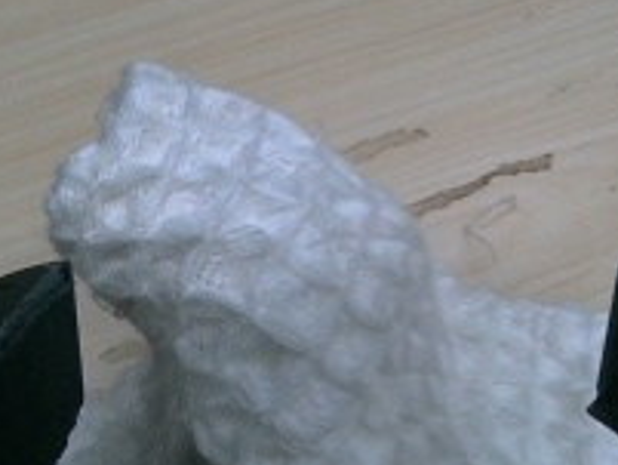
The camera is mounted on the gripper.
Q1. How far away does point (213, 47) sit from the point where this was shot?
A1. 22.7 centimetres

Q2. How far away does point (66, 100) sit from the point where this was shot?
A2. 21.6 centimetres

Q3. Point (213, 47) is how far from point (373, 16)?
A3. 5.6 centimetres

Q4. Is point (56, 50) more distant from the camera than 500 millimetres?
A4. no

